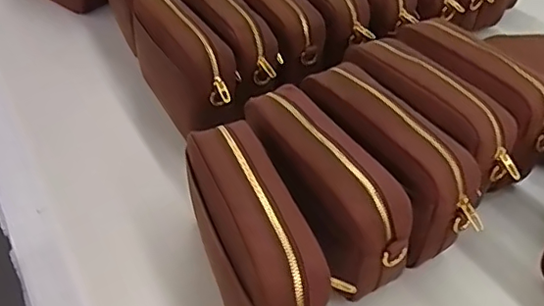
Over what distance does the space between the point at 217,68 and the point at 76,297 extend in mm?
264

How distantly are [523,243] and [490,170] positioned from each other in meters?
0.10

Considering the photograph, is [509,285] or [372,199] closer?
[372,199]

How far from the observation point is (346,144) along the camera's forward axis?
47.2 centimetres

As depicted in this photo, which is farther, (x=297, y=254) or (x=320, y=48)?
(x=320, y=48)

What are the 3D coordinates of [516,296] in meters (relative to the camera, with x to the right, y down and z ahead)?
(0.215, 0.127, 0.517)

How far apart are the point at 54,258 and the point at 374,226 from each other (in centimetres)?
31.4

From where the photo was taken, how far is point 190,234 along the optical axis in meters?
0.55

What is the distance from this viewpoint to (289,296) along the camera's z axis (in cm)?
39.1

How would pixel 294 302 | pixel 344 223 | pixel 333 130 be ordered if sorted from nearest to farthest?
pixel 294 302 → pixel 344 223 → pixel 333 130

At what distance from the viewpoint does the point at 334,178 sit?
17.78 inches

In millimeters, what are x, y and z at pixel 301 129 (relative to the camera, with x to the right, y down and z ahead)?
(25, -21, 494)

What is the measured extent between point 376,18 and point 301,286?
15.36 inches

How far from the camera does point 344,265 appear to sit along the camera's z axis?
451mm

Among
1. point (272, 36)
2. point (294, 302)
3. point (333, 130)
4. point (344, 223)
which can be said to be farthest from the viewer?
point (272, 36)

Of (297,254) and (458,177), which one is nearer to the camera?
(297,254)

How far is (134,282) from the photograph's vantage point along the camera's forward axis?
0.52 meters

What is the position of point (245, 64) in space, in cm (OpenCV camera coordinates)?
(-2.9, -9.7, 60.3)

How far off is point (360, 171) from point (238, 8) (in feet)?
0.88

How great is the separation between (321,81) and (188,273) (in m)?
0.22

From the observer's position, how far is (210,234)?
0.45 m

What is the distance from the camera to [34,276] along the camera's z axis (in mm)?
510

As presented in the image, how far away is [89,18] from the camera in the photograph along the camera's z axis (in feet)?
2.96
